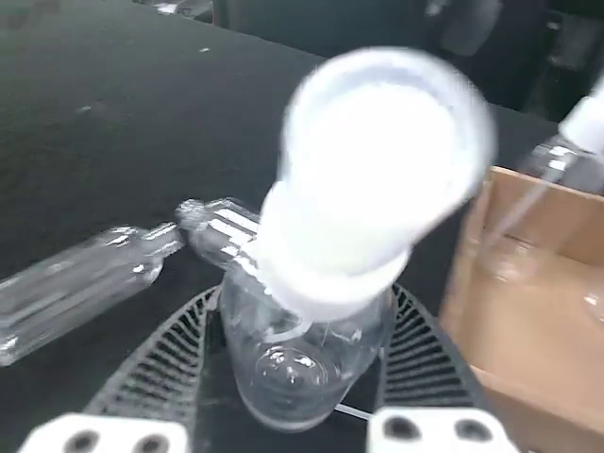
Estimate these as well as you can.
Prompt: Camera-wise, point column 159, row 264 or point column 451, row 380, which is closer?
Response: Point column 451, row 380.

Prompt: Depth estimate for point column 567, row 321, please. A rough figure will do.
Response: 10 inches, roughly.

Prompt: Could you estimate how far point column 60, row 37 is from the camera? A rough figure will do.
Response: Roughly 17 inches.

